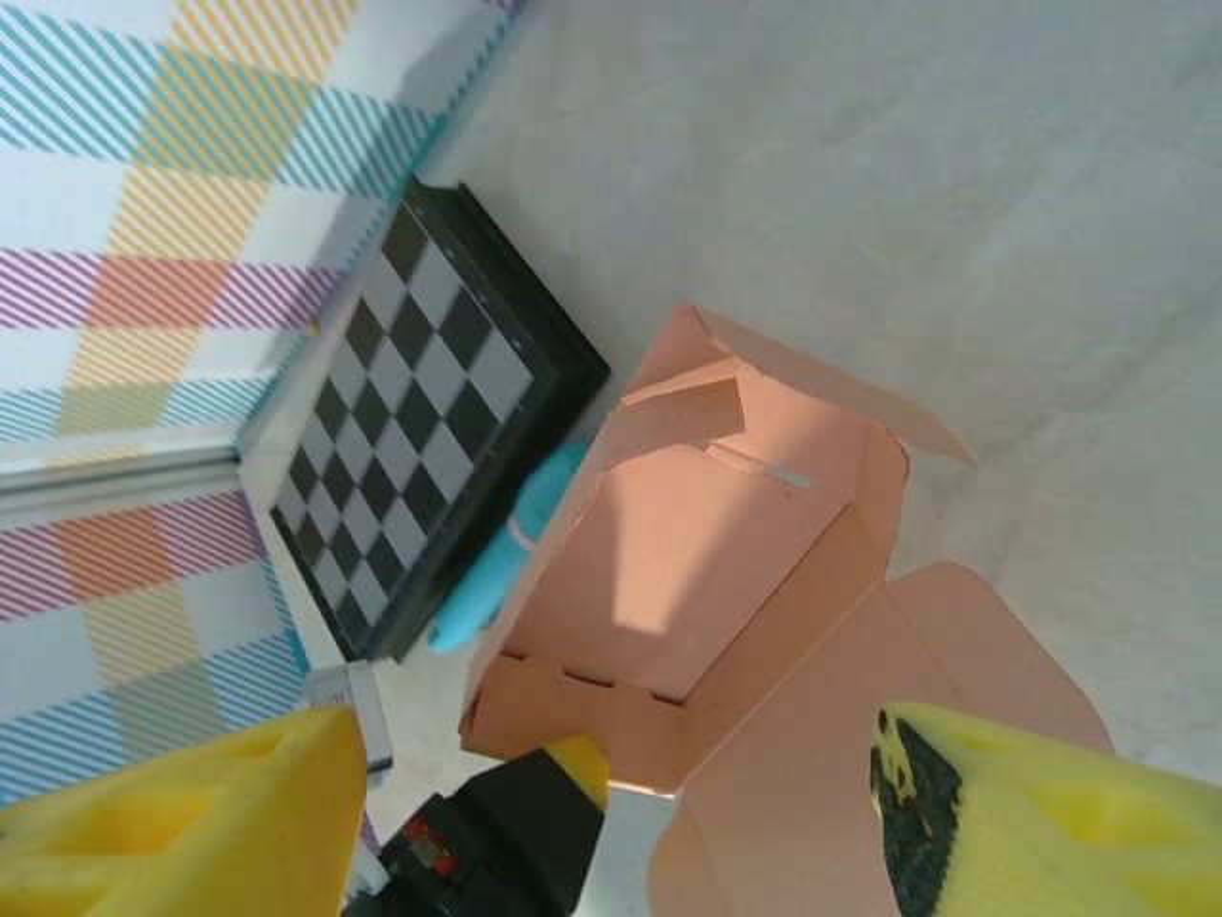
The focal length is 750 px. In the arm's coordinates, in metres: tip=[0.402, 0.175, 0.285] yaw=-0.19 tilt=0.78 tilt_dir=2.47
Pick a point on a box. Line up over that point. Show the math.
Box: pixel (707, 554)
Going straight down, the gripper lands at: (1064, 480)
Offset right in the picture ≈ -0.107 m
Offset up in the picture ≈ -0.029 m
Picture right, in the arm's axes = (cos(yaw), sin(yaw)) = (cos(-0.19), sin(-0.19)) = (0.982, -0.189)
Picture up, in the arm's axes = (-sin(yaw), cos(yaw)) = (0.189, 0.982)
Move = offset right · picture right + offset up · picture up = -0.107 · (0.982, -0.189) + (-0.029) · (0.189, 0.982) = (-0.111, -0.008) m
Target = tip + move = (0.402, 0.175) + (-0.111, -0.008) = (0.291, 0.167) m
Length of the move = √((-0.111)² + (-0.008)²) = 0.111 m
Lined up to begin with (within 0.02 m)? 0.111 ≥ 0.02, so no
